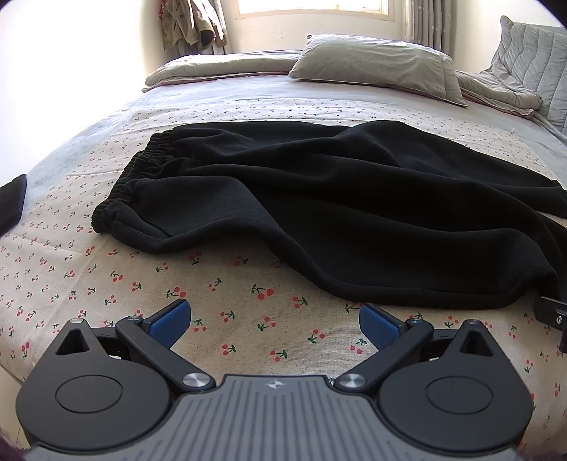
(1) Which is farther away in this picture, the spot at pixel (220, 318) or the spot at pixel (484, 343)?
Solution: the spot at pixel (220, 318)
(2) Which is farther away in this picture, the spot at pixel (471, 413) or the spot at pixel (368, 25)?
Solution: the spot at pixel (368, 25)
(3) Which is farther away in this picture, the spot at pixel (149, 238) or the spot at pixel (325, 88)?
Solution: the spot at pixel (325, 88)
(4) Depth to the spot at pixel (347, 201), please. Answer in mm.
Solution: roughly 257 millimeters
